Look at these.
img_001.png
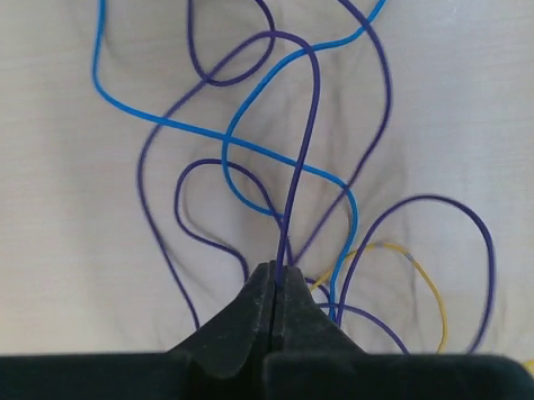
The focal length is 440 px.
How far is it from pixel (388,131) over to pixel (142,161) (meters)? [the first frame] roughly 0.096 metres
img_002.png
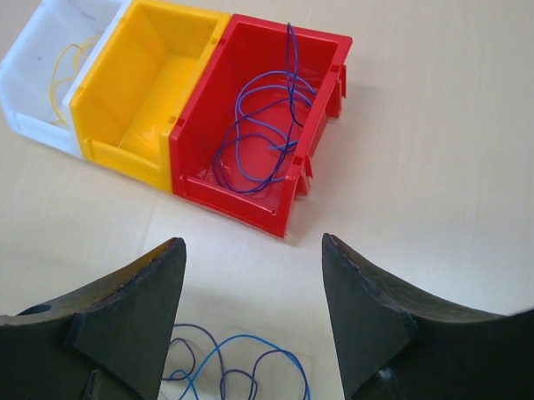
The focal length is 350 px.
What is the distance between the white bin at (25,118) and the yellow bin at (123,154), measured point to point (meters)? That's roughly 0.161 metres.
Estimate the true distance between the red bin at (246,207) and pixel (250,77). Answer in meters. About 0.157 metres, straight-line.
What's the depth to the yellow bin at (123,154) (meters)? Maybe 0.349 metres.
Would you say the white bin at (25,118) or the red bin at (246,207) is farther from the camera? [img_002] I'd go with the white bin.
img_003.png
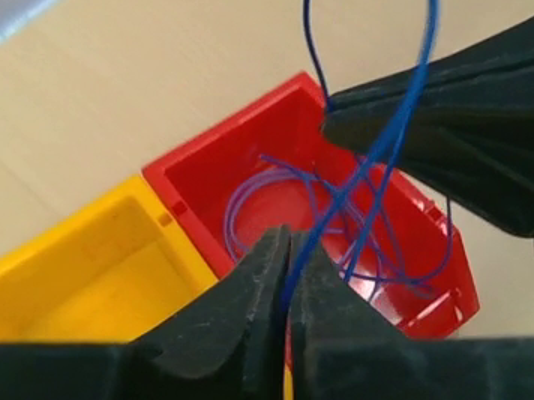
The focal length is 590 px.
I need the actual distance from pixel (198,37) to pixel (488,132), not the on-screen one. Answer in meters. Roughly 0.349 metres.
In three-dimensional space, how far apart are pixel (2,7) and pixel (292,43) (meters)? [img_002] Around 0.516 metres.
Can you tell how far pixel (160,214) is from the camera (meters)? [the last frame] Estimated at 0.330 metres.
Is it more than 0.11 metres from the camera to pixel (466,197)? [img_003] Yep
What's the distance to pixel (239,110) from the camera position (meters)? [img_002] Looks like 0.385 metres.
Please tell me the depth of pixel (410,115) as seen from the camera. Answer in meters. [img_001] 0.161 metres or so.
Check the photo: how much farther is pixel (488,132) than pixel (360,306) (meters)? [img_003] Around 0.078 metres, I think.
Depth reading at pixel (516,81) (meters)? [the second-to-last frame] It's about 0.341 metres away.
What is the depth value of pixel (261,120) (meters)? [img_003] Depth: 0.366 metres.
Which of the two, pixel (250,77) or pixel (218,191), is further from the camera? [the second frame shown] I'd go with pixel (250,77).
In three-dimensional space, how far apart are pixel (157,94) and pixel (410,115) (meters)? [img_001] About 0.095 metres.
